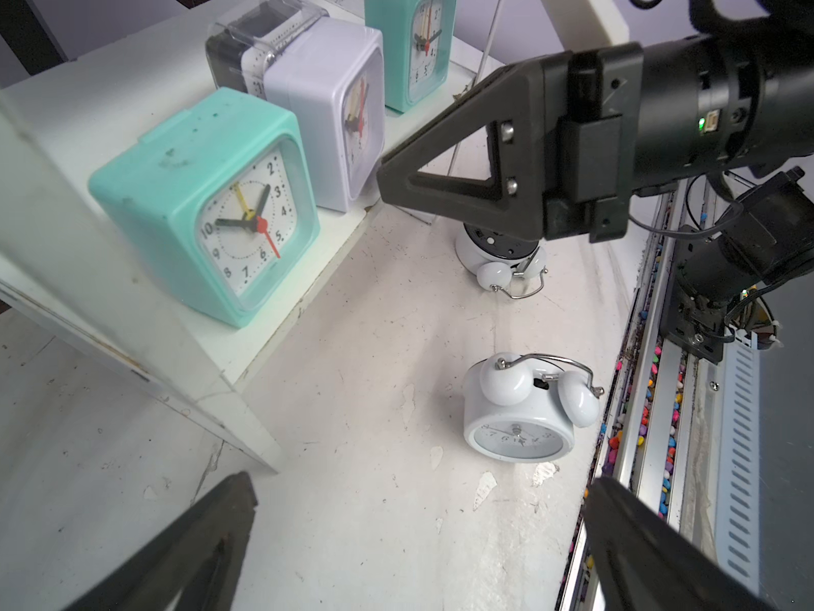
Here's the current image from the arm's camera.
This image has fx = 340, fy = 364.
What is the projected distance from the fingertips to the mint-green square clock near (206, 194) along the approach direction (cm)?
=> roughly 4 centimetres
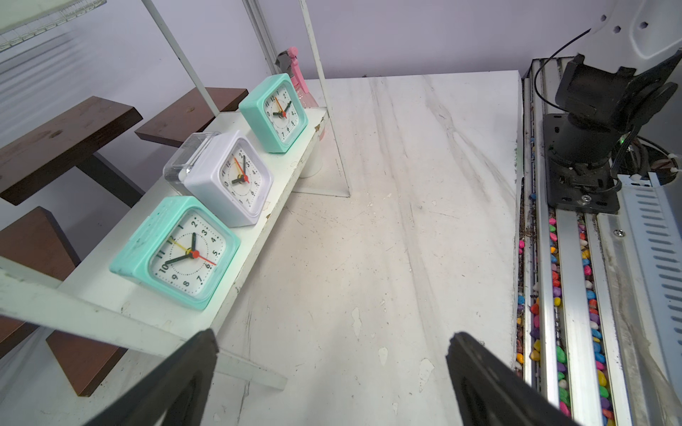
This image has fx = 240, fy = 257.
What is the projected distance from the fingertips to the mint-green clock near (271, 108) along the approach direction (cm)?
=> roughly 21 centimetres
